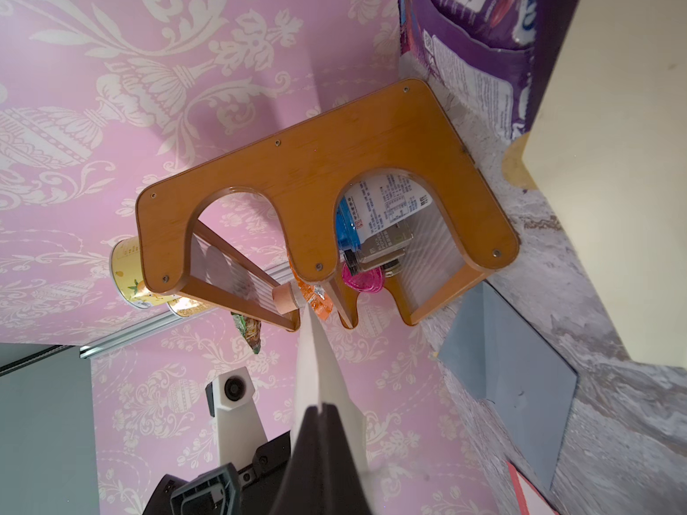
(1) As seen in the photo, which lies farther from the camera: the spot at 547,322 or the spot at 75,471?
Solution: The spot at 75,471.
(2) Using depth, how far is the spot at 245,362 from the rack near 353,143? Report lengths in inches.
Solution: 28.1 inches.
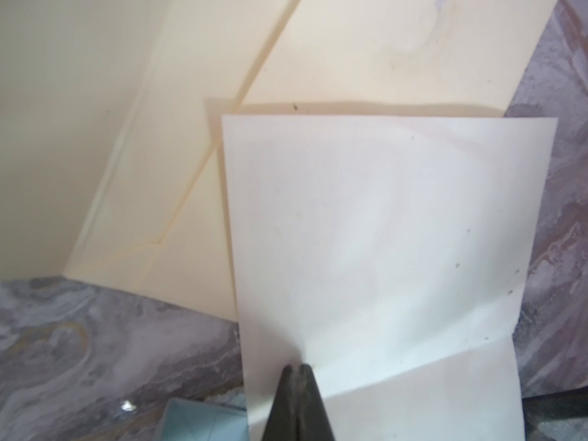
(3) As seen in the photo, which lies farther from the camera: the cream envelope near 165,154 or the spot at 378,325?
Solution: The spot at 378,325.
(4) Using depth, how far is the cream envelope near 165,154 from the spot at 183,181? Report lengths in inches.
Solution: 0.3 inches.
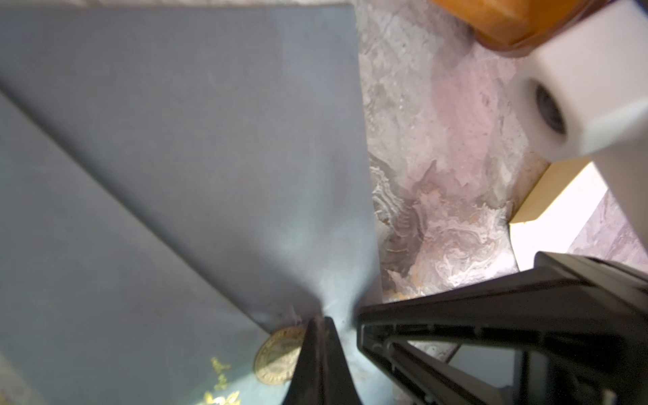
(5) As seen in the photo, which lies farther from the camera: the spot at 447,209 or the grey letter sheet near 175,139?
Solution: The spot at 447,209.
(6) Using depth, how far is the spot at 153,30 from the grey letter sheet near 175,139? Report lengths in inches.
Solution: 1.0 inches.
